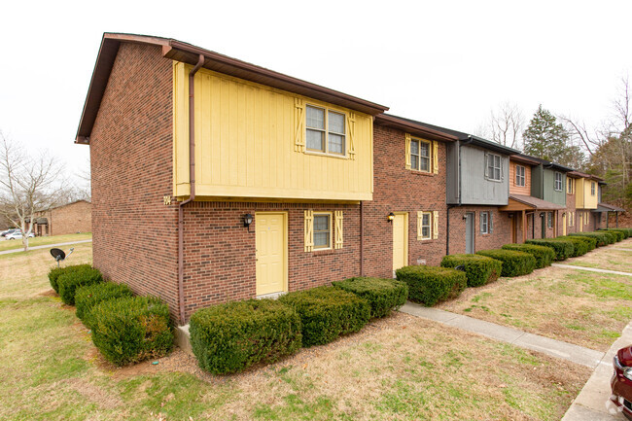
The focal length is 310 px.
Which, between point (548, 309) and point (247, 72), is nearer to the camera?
point (247, 72)

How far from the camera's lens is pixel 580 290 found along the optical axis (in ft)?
33.0

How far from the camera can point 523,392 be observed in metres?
4.37

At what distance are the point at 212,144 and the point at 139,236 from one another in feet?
11.2

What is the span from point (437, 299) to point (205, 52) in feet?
25.8

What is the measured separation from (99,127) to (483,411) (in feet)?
41.5

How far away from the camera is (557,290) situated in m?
10.1

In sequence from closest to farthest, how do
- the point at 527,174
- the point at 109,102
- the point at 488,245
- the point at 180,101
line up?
the point at 180,101, the point at 109,102, the point at 488,245, the point at 527,174

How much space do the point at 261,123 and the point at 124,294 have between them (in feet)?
16.8

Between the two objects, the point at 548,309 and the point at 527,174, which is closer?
the point at 548,309

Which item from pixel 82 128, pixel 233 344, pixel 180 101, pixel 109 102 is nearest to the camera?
pixel 233 344

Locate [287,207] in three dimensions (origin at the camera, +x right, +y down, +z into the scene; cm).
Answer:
(-72, -7, 795)

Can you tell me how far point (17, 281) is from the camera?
13070 mm

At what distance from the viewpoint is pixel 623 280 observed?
11422mm

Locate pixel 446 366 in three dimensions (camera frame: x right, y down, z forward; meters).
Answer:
(2.13, 2.53, 5.12)

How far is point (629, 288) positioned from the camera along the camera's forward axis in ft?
33.7

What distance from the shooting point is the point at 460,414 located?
3.88 meters

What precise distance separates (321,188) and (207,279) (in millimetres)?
3401

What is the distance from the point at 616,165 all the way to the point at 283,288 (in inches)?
1997

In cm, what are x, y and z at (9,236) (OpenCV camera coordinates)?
(-4570, 391, 4691)

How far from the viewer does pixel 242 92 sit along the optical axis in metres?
6.62

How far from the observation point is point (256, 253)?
7395 millimetres

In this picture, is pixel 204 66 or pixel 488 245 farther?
pixel 488 245
